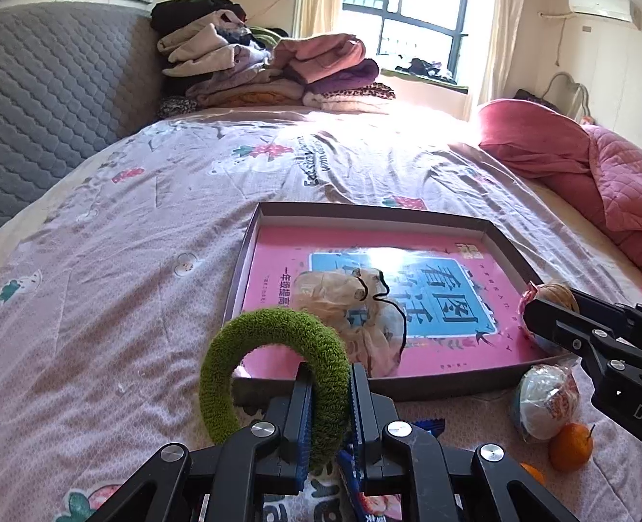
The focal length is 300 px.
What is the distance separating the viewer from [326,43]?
947 millimetres

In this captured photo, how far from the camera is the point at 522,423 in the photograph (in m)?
0.133

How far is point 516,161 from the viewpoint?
69.4 centimetres

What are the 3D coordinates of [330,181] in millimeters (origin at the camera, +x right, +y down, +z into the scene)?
(14, -125, 458)

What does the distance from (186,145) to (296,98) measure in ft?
2.223

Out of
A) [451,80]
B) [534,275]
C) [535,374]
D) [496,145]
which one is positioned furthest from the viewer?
[451,80]

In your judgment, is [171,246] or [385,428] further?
[171,246]

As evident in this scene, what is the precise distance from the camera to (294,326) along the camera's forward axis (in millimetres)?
112

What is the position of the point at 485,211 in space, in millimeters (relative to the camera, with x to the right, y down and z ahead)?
(278, -90, 449)

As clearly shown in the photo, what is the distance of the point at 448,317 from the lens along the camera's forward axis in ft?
0.803

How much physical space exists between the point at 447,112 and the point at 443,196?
2.693 m

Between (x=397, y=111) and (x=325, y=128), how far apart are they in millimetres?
638

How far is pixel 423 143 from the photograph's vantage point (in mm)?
685

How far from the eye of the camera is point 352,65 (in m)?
0.985

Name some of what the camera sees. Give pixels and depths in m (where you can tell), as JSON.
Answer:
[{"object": "pale scrunchie", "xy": [363, 321], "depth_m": 0.197}, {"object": "shallow brown box", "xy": [368, 210], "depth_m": 0.348}, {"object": "blue packet", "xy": [368, 500]}, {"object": "grey headboard", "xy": [35, 108]}, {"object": "pink quilt", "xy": [629, 190]}, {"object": "brown walnut", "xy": [559, 293], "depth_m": 0.124}]

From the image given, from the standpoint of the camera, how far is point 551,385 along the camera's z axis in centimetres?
13.5

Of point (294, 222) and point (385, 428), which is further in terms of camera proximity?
point (294, 222)

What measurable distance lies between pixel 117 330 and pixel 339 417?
207mm
